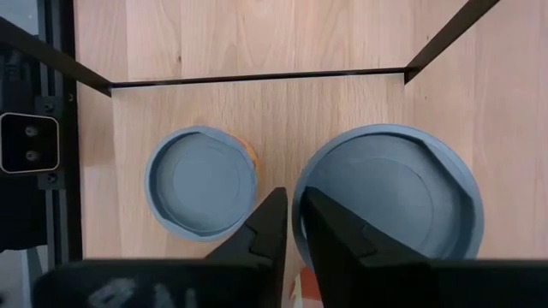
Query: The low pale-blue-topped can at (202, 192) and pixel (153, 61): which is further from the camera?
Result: I'd go with pixel (153, 61).
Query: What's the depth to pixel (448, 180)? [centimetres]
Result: Pixel (448, 180) sits about 9.5 cm away.
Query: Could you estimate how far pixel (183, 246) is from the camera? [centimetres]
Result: Maybe 18.7 cm.
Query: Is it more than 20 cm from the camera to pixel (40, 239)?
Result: Yes
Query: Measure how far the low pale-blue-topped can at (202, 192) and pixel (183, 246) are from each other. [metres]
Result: Around 0.058 m, point to point.
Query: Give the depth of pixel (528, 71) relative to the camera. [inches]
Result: Looks like 8.3 in.
